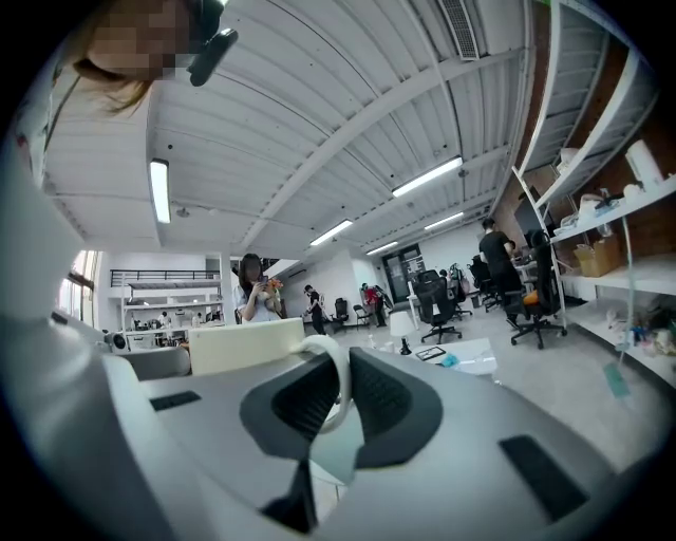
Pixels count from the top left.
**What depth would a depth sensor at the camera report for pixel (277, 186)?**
I'd estimate 2.33 m.

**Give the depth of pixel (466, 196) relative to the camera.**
Looks like 3.66 m.

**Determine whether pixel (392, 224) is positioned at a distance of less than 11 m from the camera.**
yes

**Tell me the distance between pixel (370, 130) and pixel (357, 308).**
The distance is about 4.59 m.

